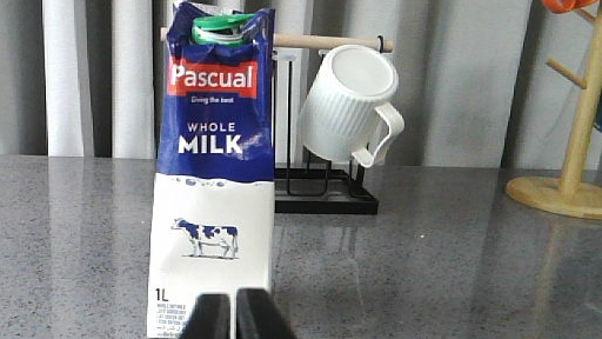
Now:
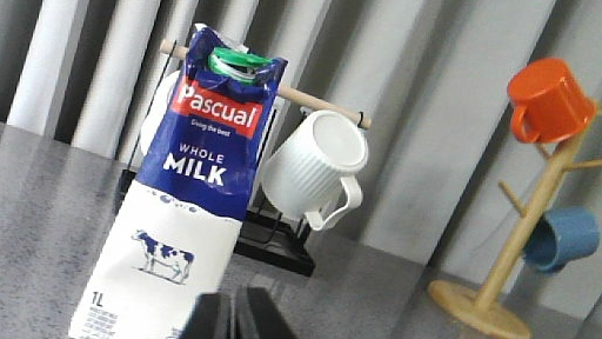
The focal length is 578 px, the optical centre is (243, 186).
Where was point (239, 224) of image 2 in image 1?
[270, 184]
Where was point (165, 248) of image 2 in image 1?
[207, 229]
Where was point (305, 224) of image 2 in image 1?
[356, 164]
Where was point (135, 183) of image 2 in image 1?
[159, 175]
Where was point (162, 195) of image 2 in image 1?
[187, 179]
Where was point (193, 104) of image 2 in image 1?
[187, 81]
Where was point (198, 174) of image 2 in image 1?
[214, 149]
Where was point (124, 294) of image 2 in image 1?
[184, 284]
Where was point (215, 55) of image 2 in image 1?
[197, 27]
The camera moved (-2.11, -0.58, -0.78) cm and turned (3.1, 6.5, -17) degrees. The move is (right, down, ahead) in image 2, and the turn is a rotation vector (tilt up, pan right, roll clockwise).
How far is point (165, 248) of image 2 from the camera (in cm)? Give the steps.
Same point in image 1: (207, 229)
Lens distortion: small
Without the rotation = (207, 229) rotated by (-3.1, -6.5, 17) degrees = (125, 239)
Shift in x = 125 - 165 = -40 px
Pixels from centre = 125 - 243 = -118 px
Depth = (focal length × move right - pixels from centre × move ahead) / shift = (578 × (-2.11) - (-118) × (-0.78)) / (-40) = (-1219.58 - 92.04) / (-40) = -1311.62 / (-40) = 32.8 cm
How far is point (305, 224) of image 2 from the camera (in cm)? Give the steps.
Same point in image 1: (356, 164)
Lens distortion: small
Without the rotation = (356, 164) rotated by (-3.1, -6.5, 17) degrees = (287, 219)
Shift in x = 287 - 305 = -18 px
Pixels from centre = 287 - 243 = 44 px
Depth = (focal length × move right - pixels from centre × move ahead) / shift = (578 × (-2.11) - 44 × (-0.78)) / (-18) = (-1219.58 - (-34.32)) / (-18) = -1185.26 / (-18) = 65.8 cm
